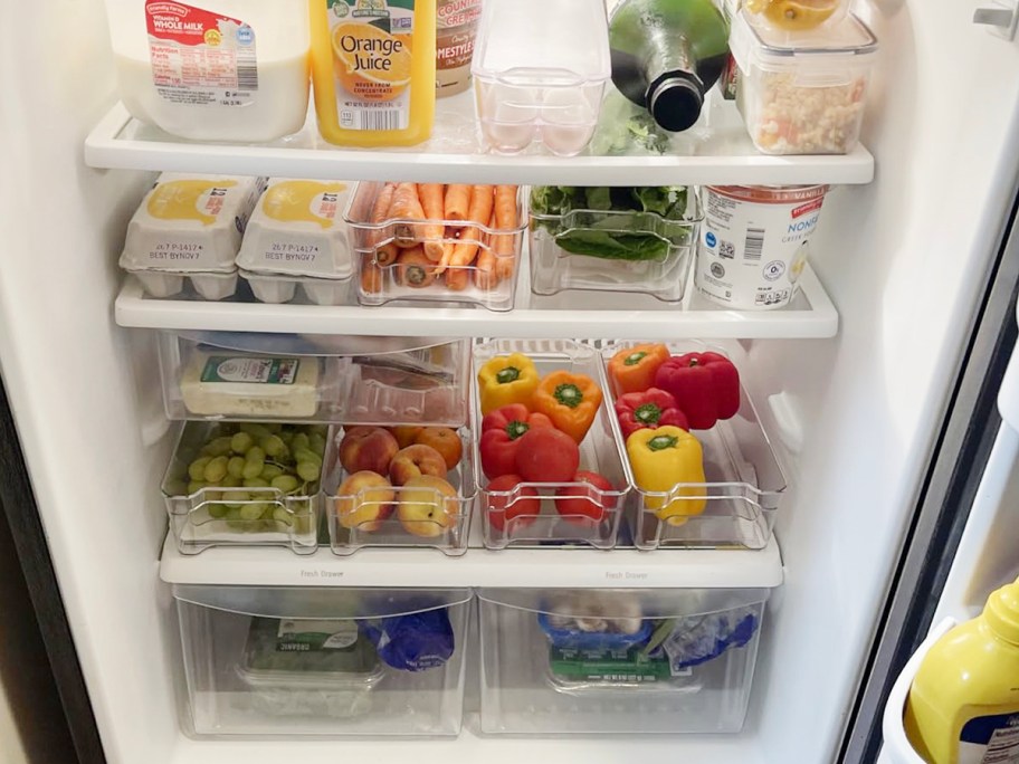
What's the spatial distance between the green leafy vegetable bin @ <616, 219> and the carrot bin @ <436, 242>? Answer: 0.17m.
what depth is the carrot bin @ <436, 242> at Answer: 1.56m.
